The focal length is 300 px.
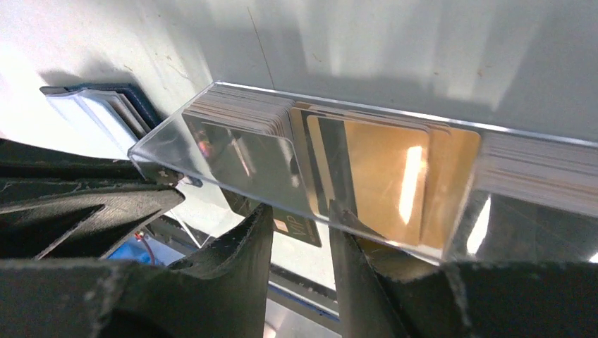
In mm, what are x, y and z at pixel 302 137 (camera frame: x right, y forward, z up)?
(0, 138, 15)

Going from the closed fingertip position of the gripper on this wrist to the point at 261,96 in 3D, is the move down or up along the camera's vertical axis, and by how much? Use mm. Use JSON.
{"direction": "up", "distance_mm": 54}

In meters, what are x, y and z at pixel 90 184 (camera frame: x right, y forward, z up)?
(-0.096, 0.137, -0.006)

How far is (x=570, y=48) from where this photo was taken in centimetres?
8.6

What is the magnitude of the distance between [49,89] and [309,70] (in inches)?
10.87

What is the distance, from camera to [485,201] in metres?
0.10

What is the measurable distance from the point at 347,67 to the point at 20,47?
30.0 centimetres

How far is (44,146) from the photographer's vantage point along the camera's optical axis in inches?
19.25

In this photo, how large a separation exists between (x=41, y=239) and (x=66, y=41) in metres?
0.15

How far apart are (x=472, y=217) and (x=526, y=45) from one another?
0.06m

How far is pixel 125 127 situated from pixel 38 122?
0.29m

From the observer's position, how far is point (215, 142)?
13.6cm

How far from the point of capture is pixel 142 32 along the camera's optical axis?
17.0 centimetres

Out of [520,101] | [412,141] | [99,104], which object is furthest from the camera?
[99,104]

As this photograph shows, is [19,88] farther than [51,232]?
Yes

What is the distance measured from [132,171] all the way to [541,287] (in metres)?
0.16

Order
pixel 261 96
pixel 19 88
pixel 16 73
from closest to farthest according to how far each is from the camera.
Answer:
pixel 261 96, pixel 16 73, pixel 19 88

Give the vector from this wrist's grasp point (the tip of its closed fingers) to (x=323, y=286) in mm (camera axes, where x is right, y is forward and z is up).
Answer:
(24, 179, -109)

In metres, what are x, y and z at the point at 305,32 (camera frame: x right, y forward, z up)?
(0.002, 0.122, 0.056)

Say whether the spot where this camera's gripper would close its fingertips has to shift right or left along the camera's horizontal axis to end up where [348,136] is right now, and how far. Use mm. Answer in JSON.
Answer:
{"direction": "right", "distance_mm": 21}

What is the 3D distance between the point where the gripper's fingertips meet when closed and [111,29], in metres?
0.16

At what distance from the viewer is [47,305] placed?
0.03m

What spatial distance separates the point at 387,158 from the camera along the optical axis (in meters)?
0.13

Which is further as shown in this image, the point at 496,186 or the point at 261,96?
the point at 261,96

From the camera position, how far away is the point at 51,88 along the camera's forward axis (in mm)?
271

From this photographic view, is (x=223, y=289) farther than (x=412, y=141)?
No

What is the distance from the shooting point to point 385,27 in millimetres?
106
